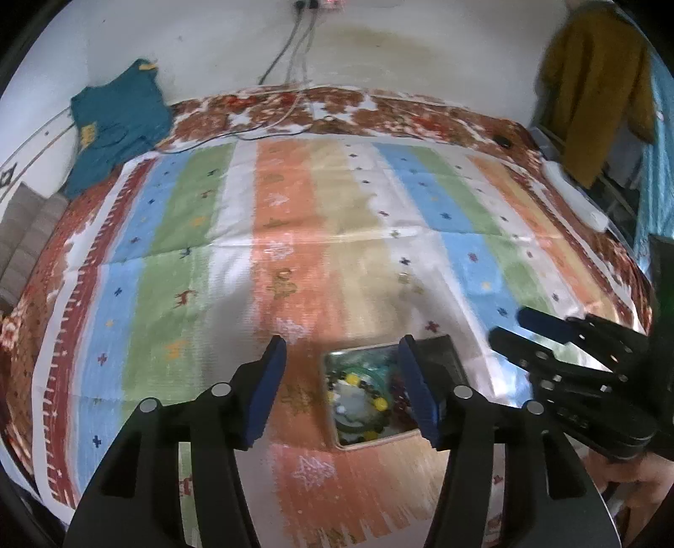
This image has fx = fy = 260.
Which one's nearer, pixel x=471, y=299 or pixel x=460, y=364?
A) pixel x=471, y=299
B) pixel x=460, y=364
B

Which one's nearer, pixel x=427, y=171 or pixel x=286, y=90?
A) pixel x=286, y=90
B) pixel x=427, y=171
B

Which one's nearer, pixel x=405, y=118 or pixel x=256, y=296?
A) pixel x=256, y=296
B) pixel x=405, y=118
A

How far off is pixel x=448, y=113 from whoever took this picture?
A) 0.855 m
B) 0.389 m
A

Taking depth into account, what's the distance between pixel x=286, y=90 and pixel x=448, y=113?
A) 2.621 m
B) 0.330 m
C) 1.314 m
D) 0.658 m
D

